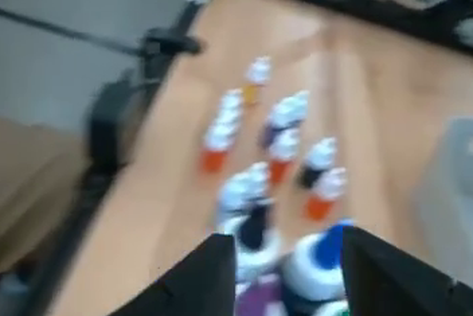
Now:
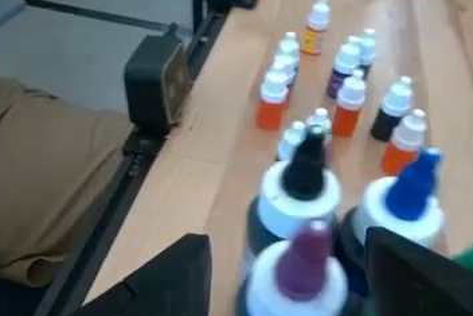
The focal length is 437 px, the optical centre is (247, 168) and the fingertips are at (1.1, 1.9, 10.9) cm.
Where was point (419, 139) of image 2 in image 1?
[338, 192]
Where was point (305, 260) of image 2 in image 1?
[253, 302]
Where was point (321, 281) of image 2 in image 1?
out of view
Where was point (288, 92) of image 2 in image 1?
[229, 142]
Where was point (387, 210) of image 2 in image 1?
[313, 261]
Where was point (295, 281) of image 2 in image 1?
out of view
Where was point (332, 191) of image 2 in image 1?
[274, 245]
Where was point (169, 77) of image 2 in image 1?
[126, 122]
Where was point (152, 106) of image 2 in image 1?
[108, 147]
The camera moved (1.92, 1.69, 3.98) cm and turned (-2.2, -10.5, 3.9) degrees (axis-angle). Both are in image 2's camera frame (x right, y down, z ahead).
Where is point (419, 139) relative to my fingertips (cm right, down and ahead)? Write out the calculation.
Match in image 1: (338, 192)
Lens distortion: small
Corrected for the turn = (338, 192) rotated by (2.2, 10.5, -3.9) degrees = (427, 167)
Parallax in y = 167 − 139 = 28 px
Pixels from centre = 167 − 168 = -1 px
Depth = (focal length × move down − pixels from centre × move ahead) / parallax = (437 × 1.69 − (-1) × 3.98) / 28 = (738.53 − (-3.98)) / 28 = 742.51 / 28 = 26.5 cm
Right of the camera = (x − centre x) × depth / focal length = (419 − 247) × 26.5 / 437 = 10.4 cm
Down from the camera = (y − centre y) × depth / focal length = (139 − 168) × 26.5 / 437 = -1.8 cm
Offset = (right, down, depth) − fingertips = (10.4, -1.8, 26.5) − (1.1, 1.9, 10.9) = (9.3, -3.7, 15.6) cm
Between the fingers? no
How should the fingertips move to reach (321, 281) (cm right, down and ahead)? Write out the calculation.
Match in image 1: out of view, so can't triangulate
Depth ≈ 11.5 cm
Right of the camera = (x − centre x) × depth / focal length = (321 − 247) × 11.5 / 437 = 1.9 cm
Down from the camera = (y − centre y) × depth / focal length = (281 − 168) × 11.5 / 437 = 3.0 cm
Offset = (right, down, depth) − fingertips = (1.9, 3.0, 11.5) − (1.1, 1.9, 10.9) = (0.8, 1.1, 0.6) cm
Between the fingers? maybe
